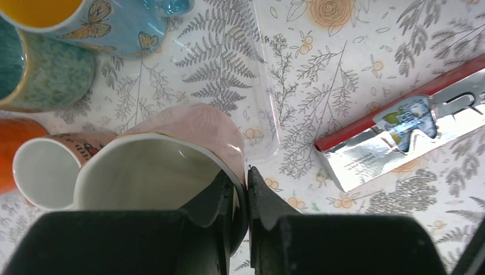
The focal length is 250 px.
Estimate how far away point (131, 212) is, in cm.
3.4
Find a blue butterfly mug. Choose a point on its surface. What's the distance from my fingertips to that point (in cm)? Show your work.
Where the fingertips would meet: at (240, 171), depth ≈ 14.9 cm
Blue butterfly mug: at (118, 28), depth ≈ 19.6 cm
Ahead = object depth - fingertip depth = 19.6 - 14.9 = 4.7 cm
Right of the fingertips ≈ -9.9 cm
Down from the fingertips ≈ -10.9 cm
Total distance = sqrt(ahead^2 + right^2 + down^2) = sqrt(4.7^2 + (-9.9)^2 + (-10.9)^2) = 15.5 cm
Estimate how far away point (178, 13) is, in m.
0.238
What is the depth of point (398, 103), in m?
0.232
